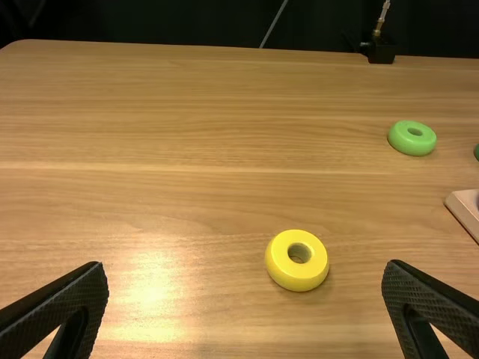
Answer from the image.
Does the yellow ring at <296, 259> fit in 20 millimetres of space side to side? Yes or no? No
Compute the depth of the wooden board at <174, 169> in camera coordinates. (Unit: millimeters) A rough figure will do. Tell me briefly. 307 millimetres, roughly.
